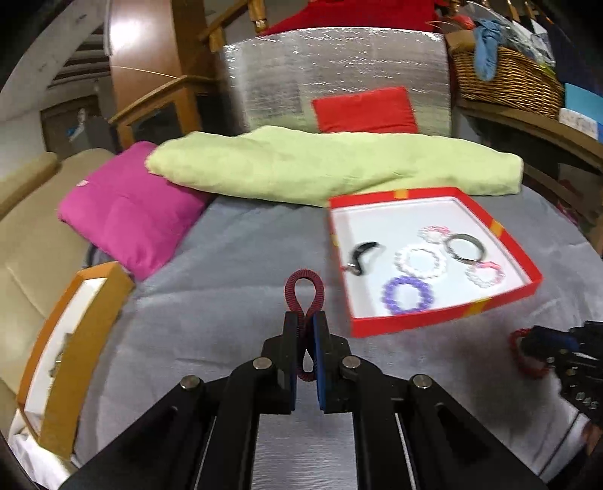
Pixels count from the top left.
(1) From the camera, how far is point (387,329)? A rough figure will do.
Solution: 205 mm
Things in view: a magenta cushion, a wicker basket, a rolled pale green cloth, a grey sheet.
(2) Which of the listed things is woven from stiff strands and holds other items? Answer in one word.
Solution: Basket
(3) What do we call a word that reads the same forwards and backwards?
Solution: It is called a palindrome.
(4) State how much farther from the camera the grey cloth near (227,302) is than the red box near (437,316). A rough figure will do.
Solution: 89 mm
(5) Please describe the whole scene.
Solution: A black gripper holds a dark red loop over a surface covered with a grey sheet. A shallow tray with a red border holds several bracelets and a dark curved item, and another open box with a yellowish edge sits to the left. Behind them are a rolled pale green cloth, a magenta cushion, a red cushion and a wicker basket full of things.
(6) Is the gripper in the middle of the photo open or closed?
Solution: Closed, or nearly so
